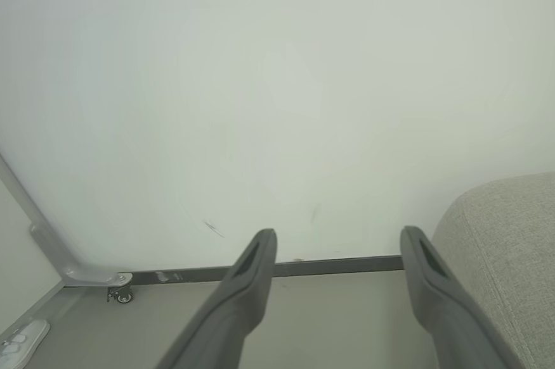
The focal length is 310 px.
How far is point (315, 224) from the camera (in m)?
0.72
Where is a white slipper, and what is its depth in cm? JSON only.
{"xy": [14, 350], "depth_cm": 69.5}
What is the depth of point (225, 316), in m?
0.07
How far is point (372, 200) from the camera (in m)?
0.67
